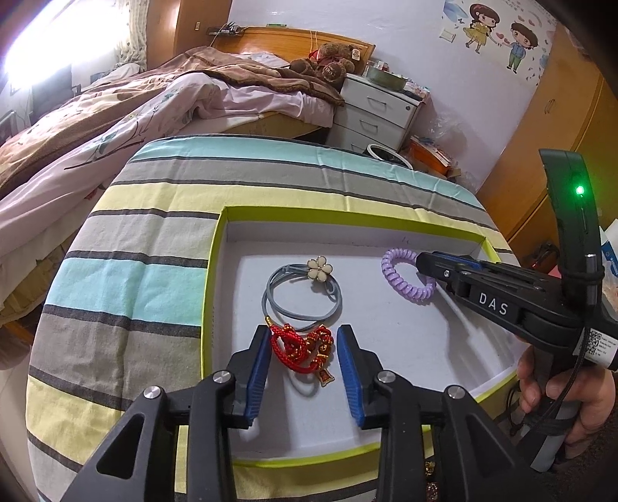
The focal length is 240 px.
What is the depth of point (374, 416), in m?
0.063
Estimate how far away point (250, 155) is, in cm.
25.6
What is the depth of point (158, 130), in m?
0.402
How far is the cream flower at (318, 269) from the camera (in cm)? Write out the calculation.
Actual size ≈ 1.7 cm
Opposite edges: (311, 259), (326, 280)
Size in the image = √((326 - 311)² + (280 - 259)²) = 26 px
Distance = focal length × actual size / size in the image = 240 × 1.7 / 26 = 15.7 cm
